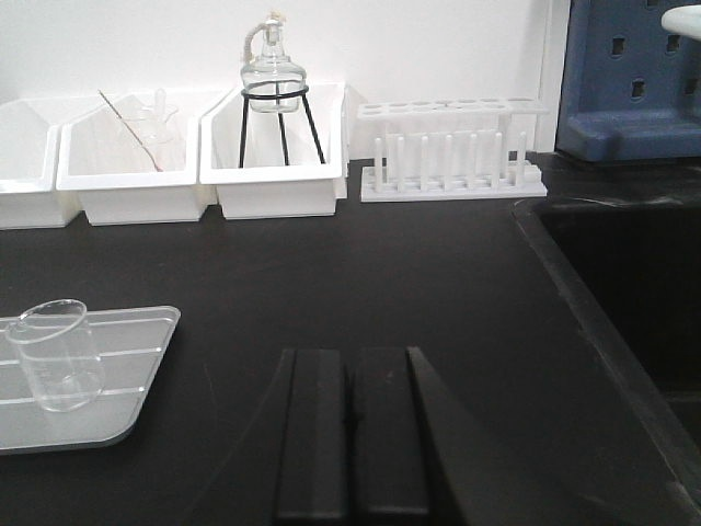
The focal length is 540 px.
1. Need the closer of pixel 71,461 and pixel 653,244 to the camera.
Pixel 71,461 is nearer the lens.
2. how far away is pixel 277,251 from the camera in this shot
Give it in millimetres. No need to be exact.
Looks like 567 millimetres.
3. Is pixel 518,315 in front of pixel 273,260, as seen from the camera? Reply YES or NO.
YES
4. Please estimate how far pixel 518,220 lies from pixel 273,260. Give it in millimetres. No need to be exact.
Straight line: 271 millimetres.
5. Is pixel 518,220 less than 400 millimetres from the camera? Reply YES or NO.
NO
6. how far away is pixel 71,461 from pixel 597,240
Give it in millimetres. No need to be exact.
About 562 millimetres.
